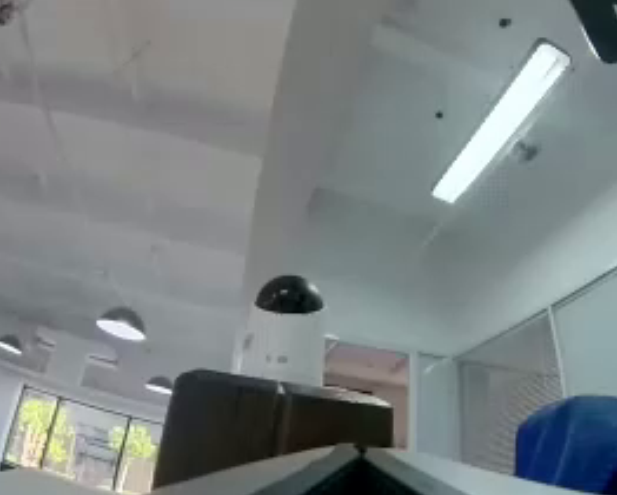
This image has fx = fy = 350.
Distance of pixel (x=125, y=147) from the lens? 3.288 m
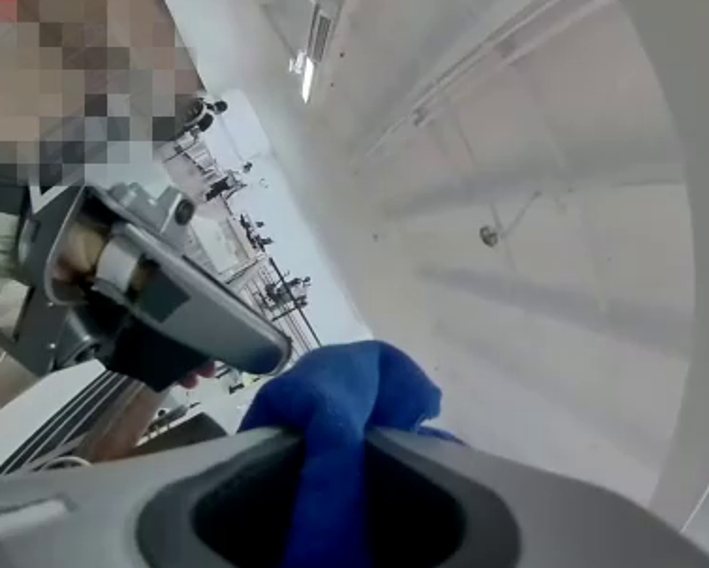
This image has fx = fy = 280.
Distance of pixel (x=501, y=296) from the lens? 3.750 m
